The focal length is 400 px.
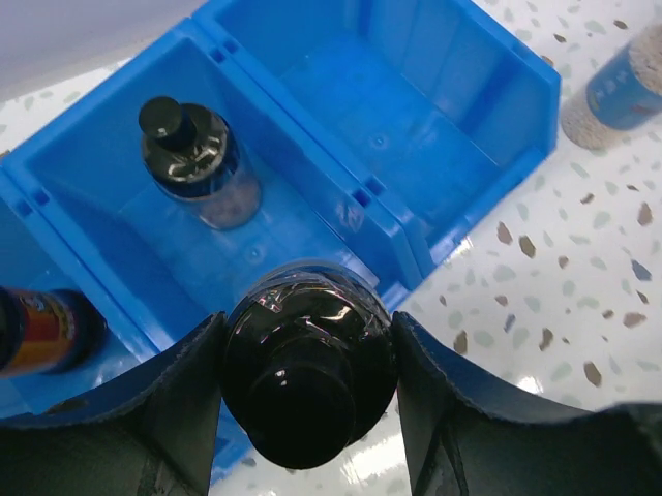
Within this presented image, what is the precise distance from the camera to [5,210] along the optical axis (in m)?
0.26

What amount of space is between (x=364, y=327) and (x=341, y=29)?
35.5 cm

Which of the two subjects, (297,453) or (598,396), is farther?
(598,396)

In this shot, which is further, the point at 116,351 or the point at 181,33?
the point at 116,351

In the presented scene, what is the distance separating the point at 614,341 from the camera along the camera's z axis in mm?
343

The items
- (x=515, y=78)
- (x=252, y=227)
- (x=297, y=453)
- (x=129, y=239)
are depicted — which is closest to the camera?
(x=297, y=453)

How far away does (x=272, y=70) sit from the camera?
0.36m

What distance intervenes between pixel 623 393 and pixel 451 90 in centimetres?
29.4

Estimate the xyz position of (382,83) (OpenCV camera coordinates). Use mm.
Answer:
(42, -160, 381)

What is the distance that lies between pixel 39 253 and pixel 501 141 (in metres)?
0.39

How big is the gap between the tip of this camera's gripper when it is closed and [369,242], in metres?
0.14

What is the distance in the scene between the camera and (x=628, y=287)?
0.35 meters

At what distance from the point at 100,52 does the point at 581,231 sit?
0.48 metres

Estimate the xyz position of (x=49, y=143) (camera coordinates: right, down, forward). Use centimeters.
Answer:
(-18.0, -6.8, 24.9)

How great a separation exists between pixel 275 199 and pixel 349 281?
0.23 metres

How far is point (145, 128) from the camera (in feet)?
0.71

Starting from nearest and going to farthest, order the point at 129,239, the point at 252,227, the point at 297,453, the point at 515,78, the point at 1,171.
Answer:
the point at 297,453 → the point at 1,171 → the point at 515,78 → the point at 129,239 → the point at 252,227

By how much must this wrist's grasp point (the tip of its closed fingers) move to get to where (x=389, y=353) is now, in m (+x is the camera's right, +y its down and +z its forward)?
(0.024, 0.007, -0.023)

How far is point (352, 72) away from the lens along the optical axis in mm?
382

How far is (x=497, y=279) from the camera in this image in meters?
0.35

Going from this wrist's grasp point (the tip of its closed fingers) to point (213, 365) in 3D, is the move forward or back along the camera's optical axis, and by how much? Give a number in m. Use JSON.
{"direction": "back", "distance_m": 0.034}

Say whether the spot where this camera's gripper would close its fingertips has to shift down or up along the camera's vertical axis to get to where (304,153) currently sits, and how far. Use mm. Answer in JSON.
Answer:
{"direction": "up", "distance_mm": 86}

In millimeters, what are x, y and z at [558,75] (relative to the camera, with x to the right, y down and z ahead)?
(145, -116, 263)

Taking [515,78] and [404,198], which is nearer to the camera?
[515,78]

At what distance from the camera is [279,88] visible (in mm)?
259

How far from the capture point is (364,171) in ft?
0.82

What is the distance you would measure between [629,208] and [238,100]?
0.35m
